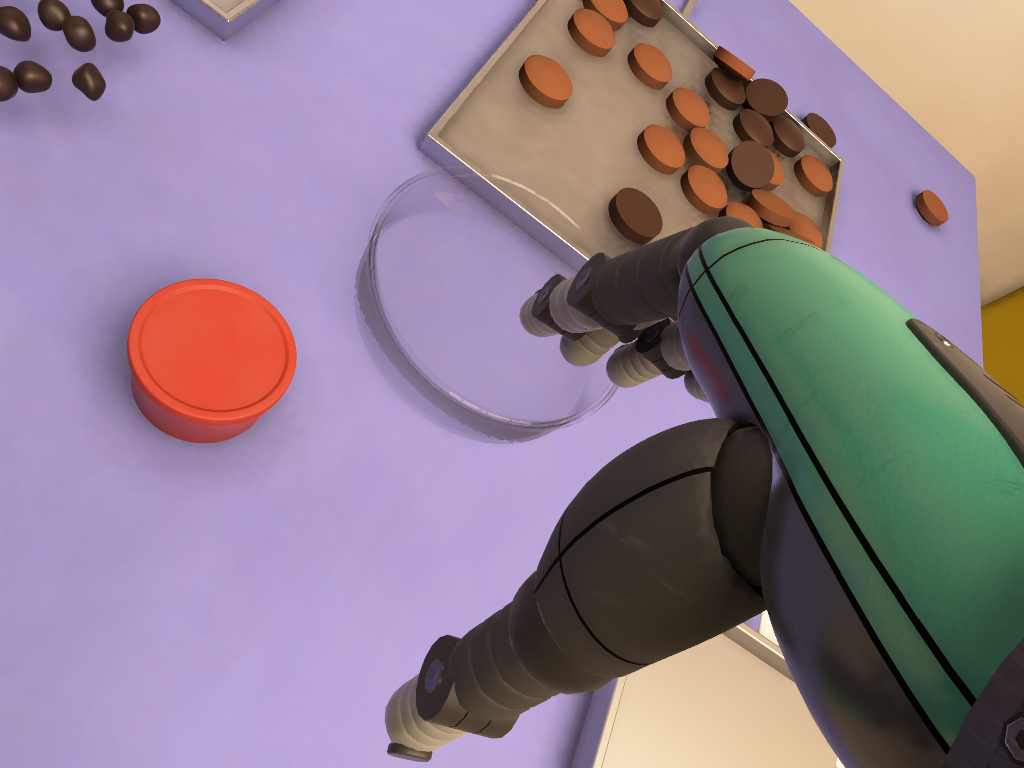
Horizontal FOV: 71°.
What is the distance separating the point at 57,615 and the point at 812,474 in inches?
16.72

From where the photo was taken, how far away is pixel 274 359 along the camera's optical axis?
0.448 m

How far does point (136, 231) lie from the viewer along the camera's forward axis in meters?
0.494

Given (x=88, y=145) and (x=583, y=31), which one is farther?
(x=583, y=31)

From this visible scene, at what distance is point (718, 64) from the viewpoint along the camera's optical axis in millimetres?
997

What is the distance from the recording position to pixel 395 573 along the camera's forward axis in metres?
0.486

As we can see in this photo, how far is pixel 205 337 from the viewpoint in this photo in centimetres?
43.1

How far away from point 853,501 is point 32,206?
0.535 m

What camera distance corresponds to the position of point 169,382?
41.0 centimetres

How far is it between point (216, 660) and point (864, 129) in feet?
3.953

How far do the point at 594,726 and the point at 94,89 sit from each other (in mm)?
532

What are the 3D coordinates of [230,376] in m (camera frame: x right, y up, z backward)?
(-0.167, 0.004, -0.429)

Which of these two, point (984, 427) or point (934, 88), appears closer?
point (984, 427)

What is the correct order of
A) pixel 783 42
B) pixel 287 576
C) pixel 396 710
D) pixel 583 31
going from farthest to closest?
pixel 783 42
pixel 583 31
pixel 287 576
pixel 396 710

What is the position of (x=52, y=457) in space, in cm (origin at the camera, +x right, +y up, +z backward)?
(-26.3, -4.2, -41.4)

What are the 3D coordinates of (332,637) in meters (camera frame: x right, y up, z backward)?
(-0.112, -0.158, -0.450)

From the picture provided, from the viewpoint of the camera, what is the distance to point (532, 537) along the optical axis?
55.1 cm

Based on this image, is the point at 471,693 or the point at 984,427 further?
the point at 471,693

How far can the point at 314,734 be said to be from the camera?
423 millimetres

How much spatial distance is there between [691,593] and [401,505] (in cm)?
42.7

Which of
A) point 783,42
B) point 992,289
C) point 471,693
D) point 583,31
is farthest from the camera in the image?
point 992,289

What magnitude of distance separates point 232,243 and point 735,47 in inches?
33.47

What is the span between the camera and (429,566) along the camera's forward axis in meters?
0.500
